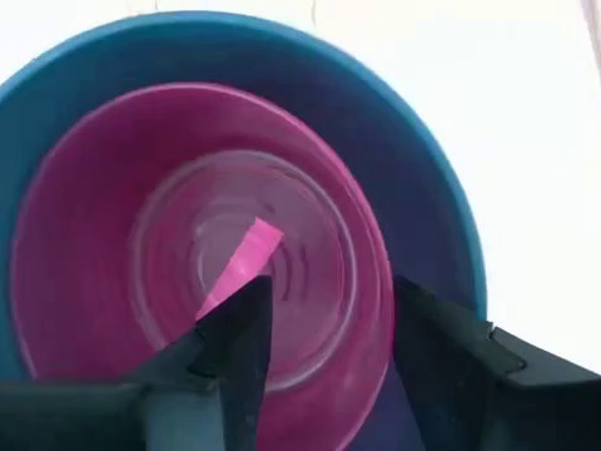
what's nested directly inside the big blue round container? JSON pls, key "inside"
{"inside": "magenta bowl"}
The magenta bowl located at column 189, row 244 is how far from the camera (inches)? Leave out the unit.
6.3
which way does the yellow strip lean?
The strip is pink, not yellow
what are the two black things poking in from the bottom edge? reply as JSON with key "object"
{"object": "gripper fingers"}
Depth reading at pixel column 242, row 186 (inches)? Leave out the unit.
6.1
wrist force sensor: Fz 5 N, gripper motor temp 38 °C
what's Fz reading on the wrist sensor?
5 N
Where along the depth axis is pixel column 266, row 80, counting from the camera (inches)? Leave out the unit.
4.2
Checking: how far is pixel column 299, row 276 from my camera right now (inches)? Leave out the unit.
6.1
